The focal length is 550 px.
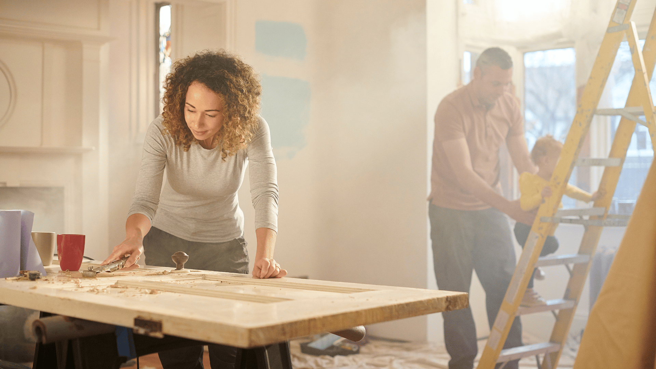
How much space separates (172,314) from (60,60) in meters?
3.96

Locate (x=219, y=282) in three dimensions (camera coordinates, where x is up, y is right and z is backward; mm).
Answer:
(-220, -245, -1228)

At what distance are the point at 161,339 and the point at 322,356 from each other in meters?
2.25

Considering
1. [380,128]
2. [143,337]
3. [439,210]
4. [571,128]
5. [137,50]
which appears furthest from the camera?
[137,50]

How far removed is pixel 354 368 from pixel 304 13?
245cm

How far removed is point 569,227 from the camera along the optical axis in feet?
10.1

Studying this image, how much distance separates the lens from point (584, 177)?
291cm

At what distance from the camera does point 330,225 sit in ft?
13.1

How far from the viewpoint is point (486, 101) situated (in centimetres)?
308

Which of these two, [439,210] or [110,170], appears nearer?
[439,210]

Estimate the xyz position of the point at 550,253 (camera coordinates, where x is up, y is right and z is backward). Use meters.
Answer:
(-0.37, 1.20, -2.94)

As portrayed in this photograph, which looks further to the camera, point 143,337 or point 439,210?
point 439,210

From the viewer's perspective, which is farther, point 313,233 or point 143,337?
point 313,233

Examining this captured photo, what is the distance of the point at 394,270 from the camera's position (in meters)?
3.56

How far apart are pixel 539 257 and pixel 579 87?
0.98 meters

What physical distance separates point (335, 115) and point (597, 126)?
177cm

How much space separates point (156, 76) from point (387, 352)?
2.94m

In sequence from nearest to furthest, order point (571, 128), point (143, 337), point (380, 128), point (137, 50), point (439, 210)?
point (143, 337) → point (571, 128) → point (439, 210) → point (380, 128) → point (137, 50)

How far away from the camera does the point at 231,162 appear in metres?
1.67

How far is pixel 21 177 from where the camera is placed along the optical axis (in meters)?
3.92

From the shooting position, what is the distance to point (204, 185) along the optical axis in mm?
1677

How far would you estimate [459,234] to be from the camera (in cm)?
301

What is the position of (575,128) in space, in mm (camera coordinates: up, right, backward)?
(220, 971, -2139)
